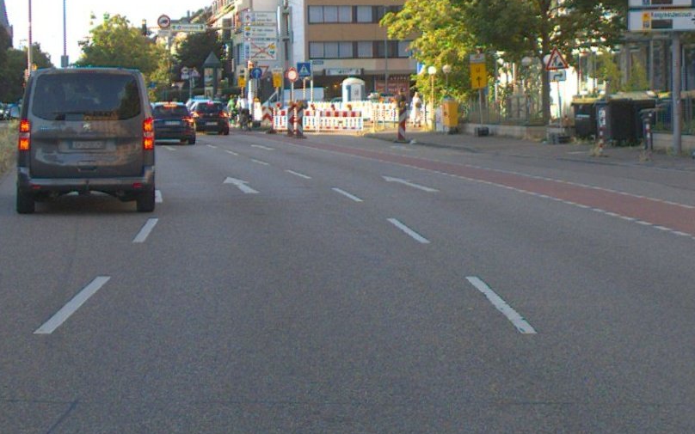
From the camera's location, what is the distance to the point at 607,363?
321 inches

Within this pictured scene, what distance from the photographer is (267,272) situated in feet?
40.3

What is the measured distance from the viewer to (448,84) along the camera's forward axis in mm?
62822

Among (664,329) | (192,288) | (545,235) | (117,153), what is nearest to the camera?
(664,329)

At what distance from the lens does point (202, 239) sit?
49.7 feet

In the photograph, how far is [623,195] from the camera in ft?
72.2

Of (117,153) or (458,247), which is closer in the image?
(458,247)

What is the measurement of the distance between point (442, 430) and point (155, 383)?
1.78 metres

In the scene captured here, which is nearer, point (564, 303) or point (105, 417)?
point (105, 417)

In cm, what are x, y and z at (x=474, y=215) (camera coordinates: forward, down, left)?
(1832, -2, -166)

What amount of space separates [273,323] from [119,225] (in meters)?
7.74

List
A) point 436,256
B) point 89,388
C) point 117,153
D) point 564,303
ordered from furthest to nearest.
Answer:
point 117,153 > point 436,256 > point 564,303 > point 89,388

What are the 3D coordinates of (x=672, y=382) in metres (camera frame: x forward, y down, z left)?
(7.61, 0.85, -1.75)

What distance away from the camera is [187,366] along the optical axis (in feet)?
26.5

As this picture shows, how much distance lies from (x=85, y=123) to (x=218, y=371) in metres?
10.4

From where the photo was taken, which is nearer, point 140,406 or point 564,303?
point 140,406

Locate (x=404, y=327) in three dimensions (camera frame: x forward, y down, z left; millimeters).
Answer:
(9399, 699, -382)

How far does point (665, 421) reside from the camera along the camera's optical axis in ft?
22.2

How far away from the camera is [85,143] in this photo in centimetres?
1779

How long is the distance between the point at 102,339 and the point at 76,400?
5.74 feet

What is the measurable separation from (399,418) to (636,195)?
51.7 feet

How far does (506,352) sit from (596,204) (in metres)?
12.0

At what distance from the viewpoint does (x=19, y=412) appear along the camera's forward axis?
270 inches
